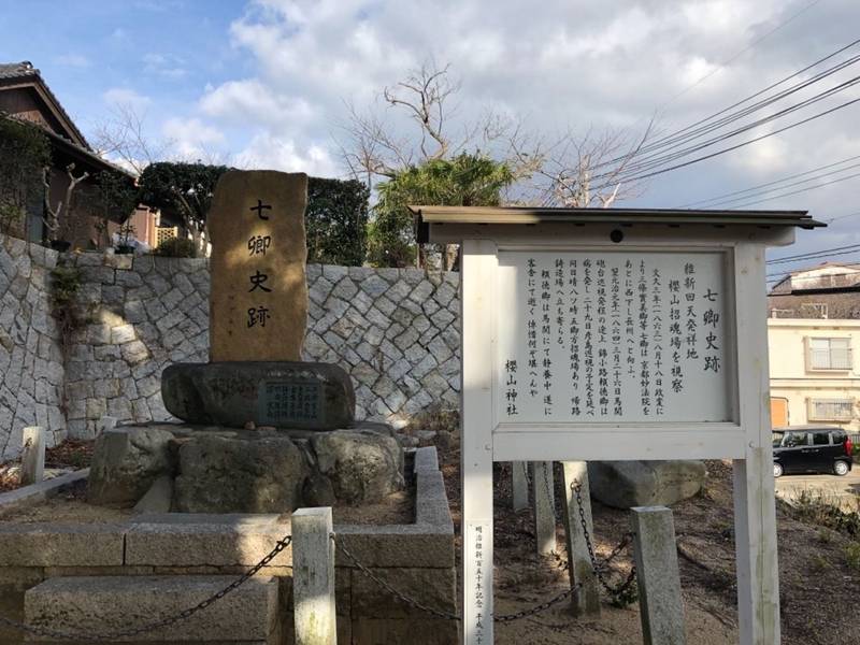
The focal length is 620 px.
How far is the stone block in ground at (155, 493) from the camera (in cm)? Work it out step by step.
Endpoints: (133, 507), (171, 507)
True size ≈ 26.0 cm
Size in the image = 171 − 133 = 38 px
Depth = focal length × true size / size in the image = 620 × 26.0 / 38 = 424.2 cm
